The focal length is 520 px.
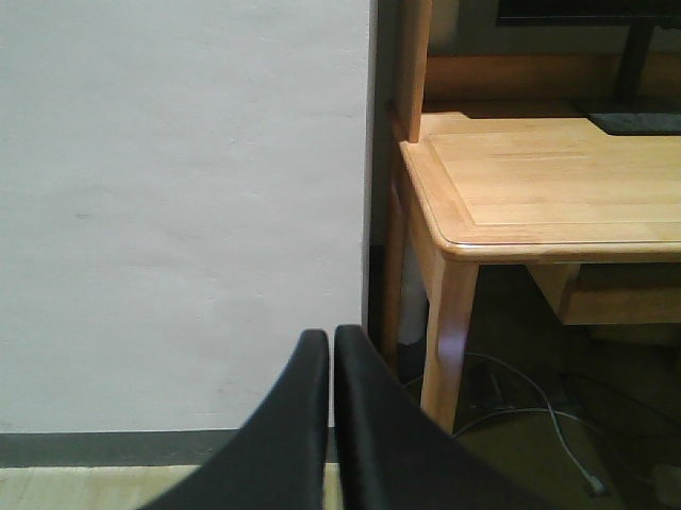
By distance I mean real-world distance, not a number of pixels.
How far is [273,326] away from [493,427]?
62.8cm

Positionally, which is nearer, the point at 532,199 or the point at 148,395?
the point at 532,199

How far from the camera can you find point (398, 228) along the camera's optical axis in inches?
41.90

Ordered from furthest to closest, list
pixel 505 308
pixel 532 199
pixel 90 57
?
pixel 505 308
pixel 90 57
pixel 532 199

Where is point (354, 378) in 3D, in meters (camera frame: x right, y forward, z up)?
(0.005, 0.093, -0.026)

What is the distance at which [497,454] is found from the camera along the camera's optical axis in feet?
3.872

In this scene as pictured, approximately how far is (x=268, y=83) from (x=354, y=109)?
0.418 ft

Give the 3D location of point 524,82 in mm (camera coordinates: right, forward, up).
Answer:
(356, 963, 276)

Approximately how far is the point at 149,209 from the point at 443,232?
487 mm

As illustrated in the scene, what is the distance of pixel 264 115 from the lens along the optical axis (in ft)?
2.505

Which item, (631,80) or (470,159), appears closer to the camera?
(470,159)

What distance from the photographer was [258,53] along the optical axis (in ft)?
2.367

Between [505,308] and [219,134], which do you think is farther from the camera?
[505,308]

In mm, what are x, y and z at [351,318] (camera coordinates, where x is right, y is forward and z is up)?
(43, 948, -152)

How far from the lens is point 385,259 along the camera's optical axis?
1144 millimetres

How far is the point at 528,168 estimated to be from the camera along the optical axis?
70.1 centimetres

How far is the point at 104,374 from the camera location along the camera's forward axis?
3.270 ft

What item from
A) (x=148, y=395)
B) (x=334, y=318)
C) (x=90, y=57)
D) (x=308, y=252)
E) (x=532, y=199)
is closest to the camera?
(x=532, y=199)

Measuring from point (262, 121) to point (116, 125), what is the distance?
209 millimetres

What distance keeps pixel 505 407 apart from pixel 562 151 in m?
0.766

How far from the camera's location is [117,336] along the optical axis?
95.4cm

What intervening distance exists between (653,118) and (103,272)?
928 millimetres

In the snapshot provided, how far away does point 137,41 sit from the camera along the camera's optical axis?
27.94 inches
